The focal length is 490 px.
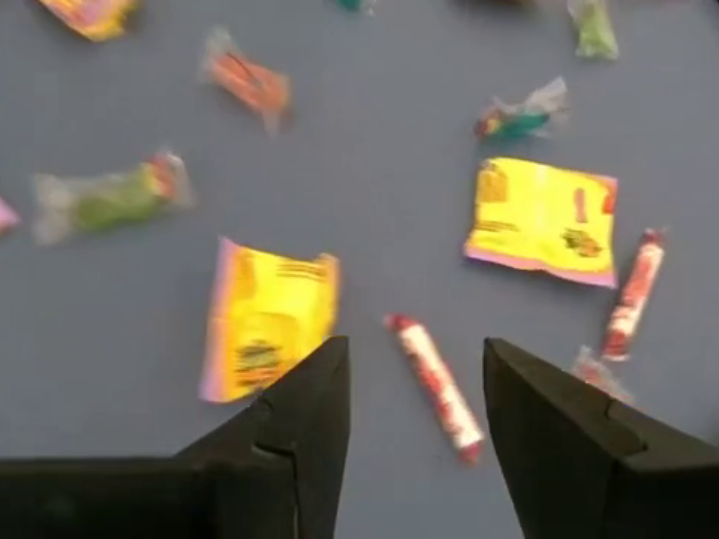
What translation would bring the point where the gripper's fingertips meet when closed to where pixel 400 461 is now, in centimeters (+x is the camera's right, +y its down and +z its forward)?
(0.5, 7.0, 11.4)

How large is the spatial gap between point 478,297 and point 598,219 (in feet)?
0.302

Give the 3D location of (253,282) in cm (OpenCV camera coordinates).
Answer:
(-5.0, 0.6, 23.2)

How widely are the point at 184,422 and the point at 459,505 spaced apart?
130 mm

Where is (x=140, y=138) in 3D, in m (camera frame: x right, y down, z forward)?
(-0.128, -0.077, 0.288)

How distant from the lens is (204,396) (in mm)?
229

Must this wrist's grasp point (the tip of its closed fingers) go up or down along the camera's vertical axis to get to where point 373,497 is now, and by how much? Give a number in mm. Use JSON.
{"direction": "down", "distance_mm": 83}

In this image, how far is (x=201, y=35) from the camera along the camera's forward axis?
1.073 ft

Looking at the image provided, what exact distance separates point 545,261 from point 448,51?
171 mm

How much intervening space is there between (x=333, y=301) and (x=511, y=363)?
16.2 centimetres

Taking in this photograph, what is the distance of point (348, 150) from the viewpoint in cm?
29.6

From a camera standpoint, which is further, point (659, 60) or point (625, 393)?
point (659, 60)

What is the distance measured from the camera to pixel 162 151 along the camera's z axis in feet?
0.934

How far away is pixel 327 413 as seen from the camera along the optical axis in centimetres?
7.9

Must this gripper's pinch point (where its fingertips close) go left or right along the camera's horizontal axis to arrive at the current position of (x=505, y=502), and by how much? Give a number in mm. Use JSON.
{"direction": "right", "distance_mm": 53}

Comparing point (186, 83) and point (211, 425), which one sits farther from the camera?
point (186, 83)

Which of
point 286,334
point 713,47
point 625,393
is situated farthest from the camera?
point 713,47

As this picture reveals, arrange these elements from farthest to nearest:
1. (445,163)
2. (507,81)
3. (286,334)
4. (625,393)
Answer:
(507,81), (445,163), (625,393), (286,334)

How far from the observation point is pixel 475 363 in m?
0.245

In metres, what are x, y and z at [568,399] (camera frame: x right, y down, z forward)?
(0.033, 0.020, 0.075)

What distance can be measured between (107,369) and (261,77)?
188 mm

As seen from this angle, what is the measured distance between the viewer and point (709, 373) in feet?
0.828

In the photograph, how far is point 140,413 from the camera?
223 mm

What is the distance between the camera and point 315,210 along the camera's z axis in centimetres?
27.6

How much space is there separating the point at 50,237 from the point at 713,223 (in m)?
0.385

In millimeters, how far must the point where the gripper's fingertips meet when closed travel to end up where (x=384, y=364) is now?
136
